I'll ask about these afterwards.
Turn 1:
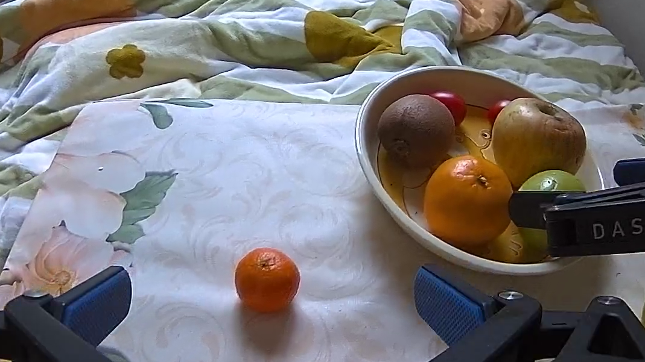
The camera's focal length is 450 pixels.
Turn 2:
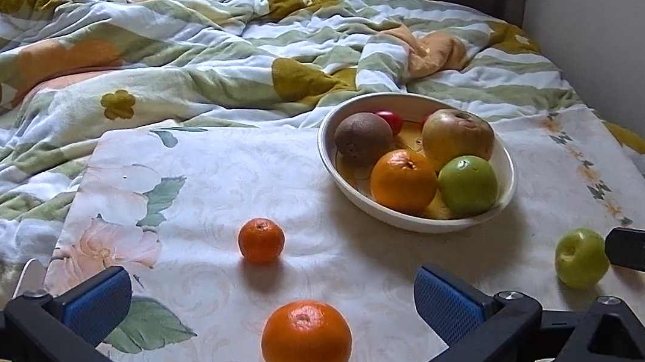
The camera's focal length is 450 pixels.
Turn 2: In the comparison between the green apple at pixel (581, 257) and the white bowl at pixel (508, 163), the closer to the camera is the green apple.
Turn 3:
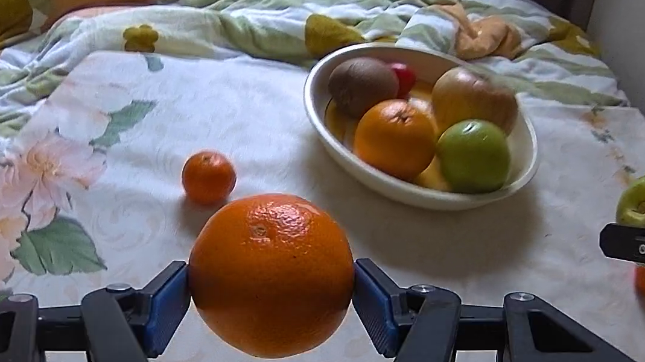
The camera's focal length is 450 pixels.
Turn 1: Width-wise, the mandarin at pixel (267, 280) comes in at 0.036 m.
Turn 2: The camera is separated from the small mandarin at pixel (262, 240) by 0.338 m.
